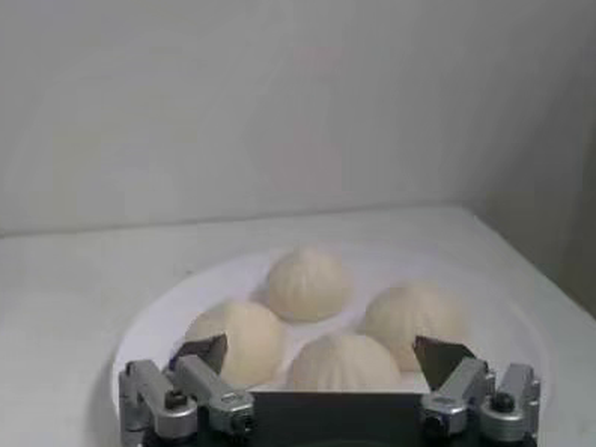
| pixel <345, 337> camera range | 34.1 centimetres |
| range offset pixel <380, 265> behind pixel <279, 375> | 11.9 centimetres |
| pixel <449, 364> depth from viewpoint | 18.2 centimetres |
